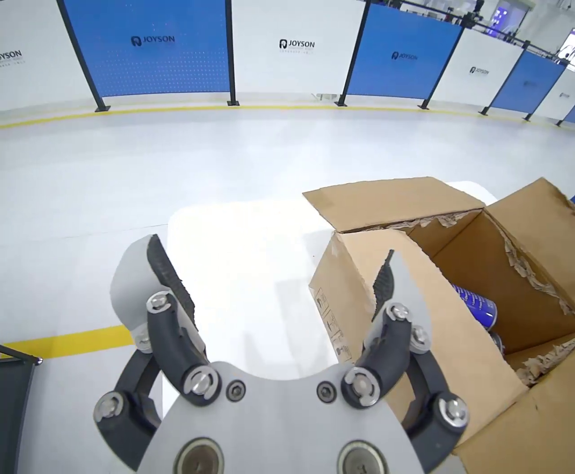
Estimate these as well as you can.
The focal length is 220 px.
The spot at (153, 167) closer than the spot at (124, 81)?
yes

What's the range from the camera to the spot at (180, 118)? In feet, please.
7.1 feet

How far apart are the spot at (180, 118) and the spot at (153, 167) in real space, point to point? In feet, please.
2.8 feet

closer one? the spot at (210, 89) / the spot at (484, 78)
the spot at (210, 89)

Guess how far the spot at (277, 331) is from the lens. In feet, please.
1.1 feet

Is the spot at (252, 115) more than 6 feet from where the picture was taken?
yes

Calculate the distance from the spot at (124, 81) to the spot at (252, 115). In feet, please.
4.4 feet

